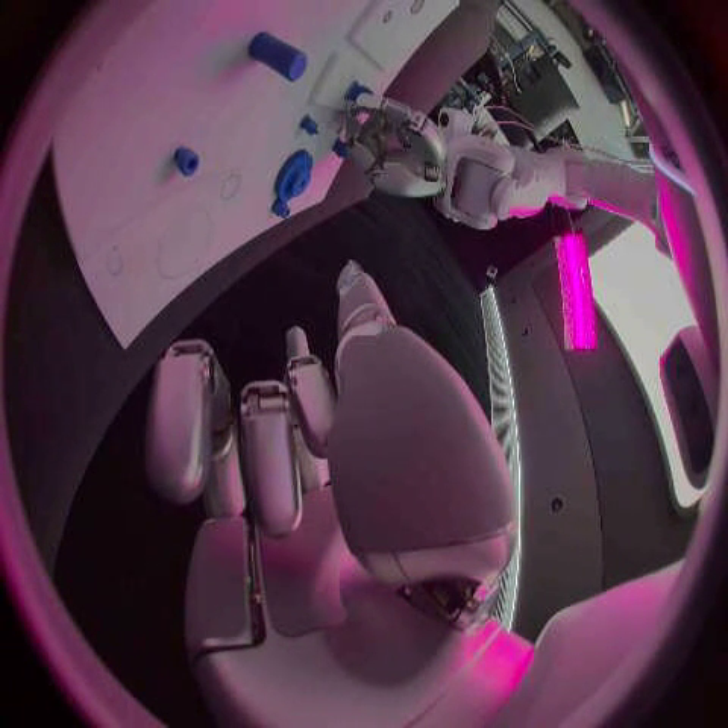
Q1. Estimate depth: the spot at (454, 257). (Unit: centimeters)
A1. 254.4

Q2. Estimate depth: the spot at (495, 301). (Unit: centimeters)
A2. 232.6

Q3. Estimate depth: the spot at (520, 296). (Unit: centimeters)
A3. 195.5

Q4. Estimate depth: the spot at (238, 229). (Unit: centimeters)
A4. 20.4

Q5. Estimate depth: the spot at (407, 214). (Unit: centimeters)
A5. 203.0

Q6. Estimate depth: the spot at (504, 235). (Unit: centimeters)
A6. 220.2

